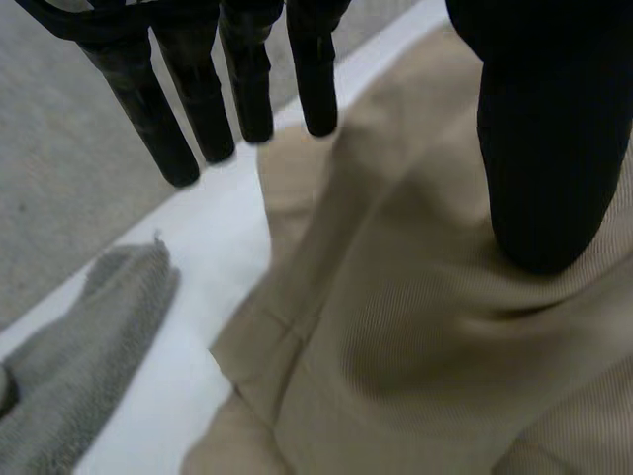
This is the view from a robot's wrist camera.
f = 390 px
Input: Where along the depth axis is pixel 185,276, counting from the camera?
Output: approx. 29.8cm
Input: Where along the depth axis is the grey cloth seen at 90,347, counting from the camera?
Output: approx. 23.7cm
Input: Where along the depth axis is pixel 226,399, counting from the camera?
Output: approx. 17.6cm
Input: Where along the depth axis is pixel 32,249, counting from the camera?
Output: approx. 47.4cm
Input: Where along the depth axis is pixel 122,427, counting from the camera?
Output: approx. 19.5cm
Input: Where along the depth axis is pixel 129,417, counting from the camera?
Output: approx. 19.9cm
